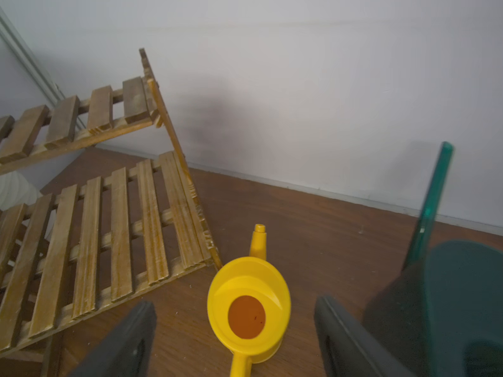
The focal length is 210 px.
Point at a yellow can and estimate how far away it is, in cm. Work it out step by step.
Pixel: (248, 295)
Endpoints: (208, 317), (287, 287)
Span in pixels = sqrt((287 - 208)^2 + (317 - 287)^2) = 85 px
Physical span ≈ 9.3 cm
Distance from the camera = focal length * physical span / span in pixels = 210 * 9.3 / 85 = 23.0 cm
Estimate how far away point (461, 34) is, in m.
0.238
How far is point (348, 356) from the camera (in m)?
0.068
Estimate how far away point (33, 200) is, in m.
0.440
